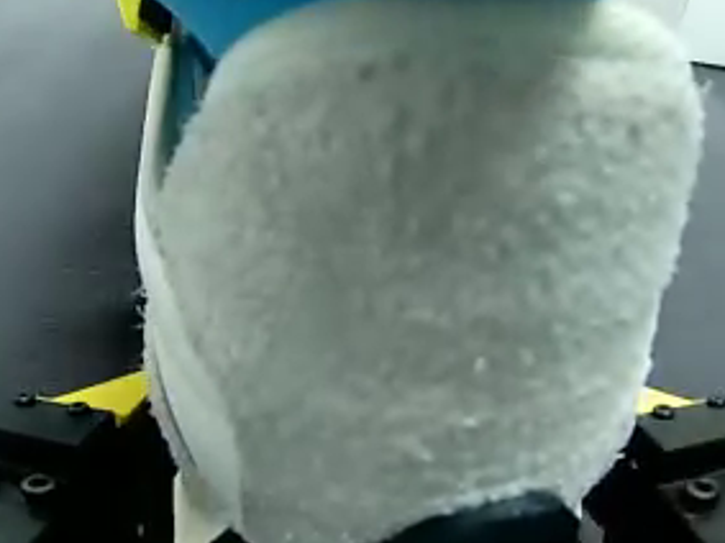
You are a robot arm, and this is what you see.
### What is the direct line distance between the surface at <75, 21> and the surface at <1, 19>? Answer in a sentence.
The Euclidean distance from the surface at <75, 21> to the surface at <1, 19> measures 99 mm.

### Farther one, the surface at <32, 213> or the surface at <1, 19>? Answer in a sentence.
Between the surface at <32, 213> and the surface at <1, 19>, the one lying at greater depth is the surface at <1, 19>.

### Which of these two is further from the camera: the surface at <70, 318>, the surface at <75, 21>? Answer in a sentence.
Of the surface at <70, 318> and the surface at <75, 21>, the one farther from the camera is the surface at <75, 21>.

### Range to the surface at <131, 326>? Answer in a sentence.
The z-distance from the camera to the surface at <131, 326> is 149 mm.

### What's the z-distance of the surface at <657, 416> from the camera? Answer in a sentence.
From where the picture was taken, the surface at <657, 416> is about 77 mm away.

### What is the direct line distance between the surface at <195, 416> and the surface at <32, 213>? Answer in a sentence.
The estimated distance from the surface at <32, 213> to the surface at <195, 416> is 162 mm.

